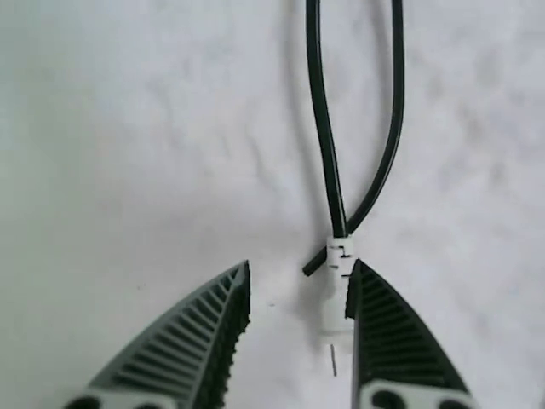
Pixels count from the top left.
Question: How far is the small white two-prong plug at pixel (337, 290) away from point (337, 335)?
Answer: 1.9 centimetres

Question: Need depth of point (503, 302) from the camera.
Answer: 14.6 centimetres

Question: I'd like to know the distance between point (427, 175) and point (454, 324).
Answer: 5.9 centimetres

